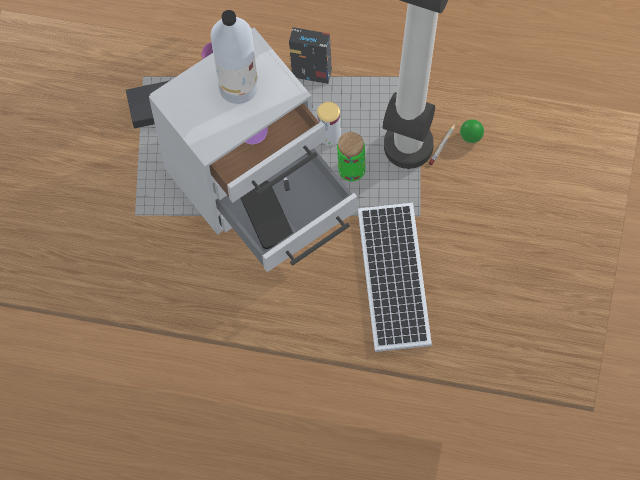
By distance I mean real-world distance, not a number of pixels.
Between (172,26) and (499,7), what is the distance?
3.070 feet

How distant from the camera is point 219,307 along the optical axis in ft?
16.592

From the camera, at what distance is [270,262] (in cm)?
494.5

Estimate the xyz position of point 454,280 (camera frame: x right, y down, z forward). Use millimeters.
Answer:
(310, 93, 5066)

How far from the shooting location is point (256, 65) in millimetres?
4898

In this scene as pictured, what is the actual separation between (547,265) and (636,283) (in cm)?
89.6

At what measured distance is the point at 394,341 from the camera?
16.381 ft

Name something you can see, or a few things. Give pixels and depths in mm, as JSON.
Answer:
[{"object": "box", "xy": [310, 55], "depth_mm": 5174}, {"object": "keyboard", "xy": [394, 277], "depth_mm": 5058}]

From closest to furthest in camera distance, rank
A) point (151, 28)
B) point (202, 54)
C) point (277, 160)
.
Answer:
point (277, 160)
point (202, 54)
point (151, 28)

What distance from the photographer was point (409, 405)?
5.785 m

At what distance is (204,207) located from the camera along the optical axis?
507.2 centimetres

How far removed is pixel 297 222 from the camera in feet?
16.489

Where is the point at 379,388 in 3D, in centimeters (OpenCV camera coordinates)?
(15.7, 39.3, 580.7)

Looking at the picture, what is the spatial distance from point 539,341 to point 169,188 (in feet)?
3.096

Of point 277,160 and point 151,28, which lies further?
point 151,28

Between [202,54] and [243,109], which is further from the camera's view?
[202,54]

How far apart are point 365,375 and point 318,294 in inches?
31.72

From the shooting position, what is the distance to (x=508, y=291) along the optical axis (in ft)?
16.569
